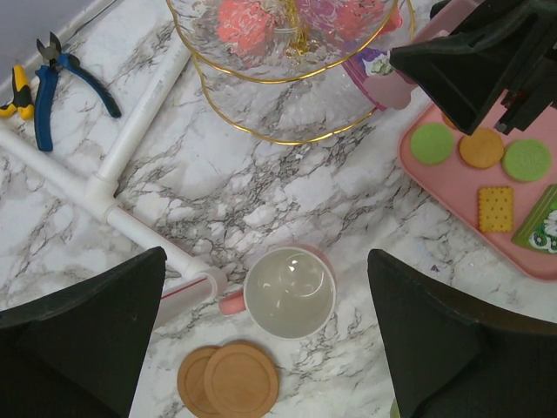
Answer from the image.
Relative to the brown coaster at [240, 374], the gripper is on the right.
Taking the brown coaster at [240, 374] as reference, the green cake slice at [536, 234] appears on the right side in the photo.
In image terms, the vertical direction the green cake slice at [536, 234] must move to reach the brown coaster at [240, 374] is down.
